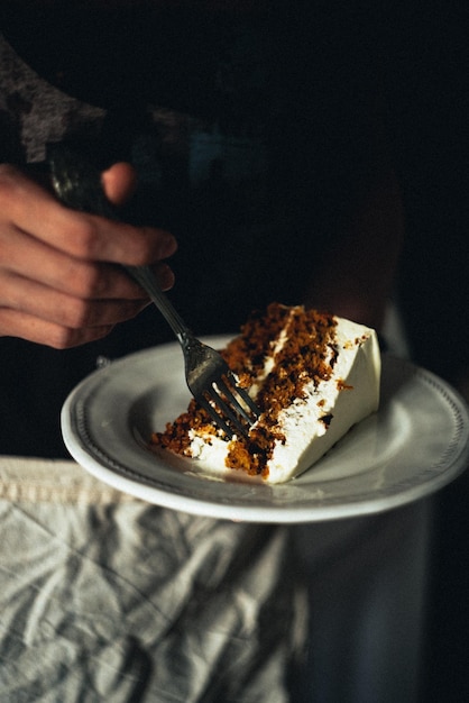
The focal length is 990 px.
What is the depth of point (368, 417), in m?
0.554
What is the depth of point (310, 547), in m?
0.726
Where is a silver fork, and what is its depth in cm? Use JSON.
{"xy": [195, 352], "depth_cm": 50.1}
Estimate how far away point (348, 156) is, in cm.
67.6
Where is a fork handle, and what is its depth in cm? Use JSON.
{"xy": [95, 202], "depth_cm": 44.1}
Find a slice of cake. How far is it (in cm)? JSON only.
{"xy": [286, 393], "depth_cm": 53.3}
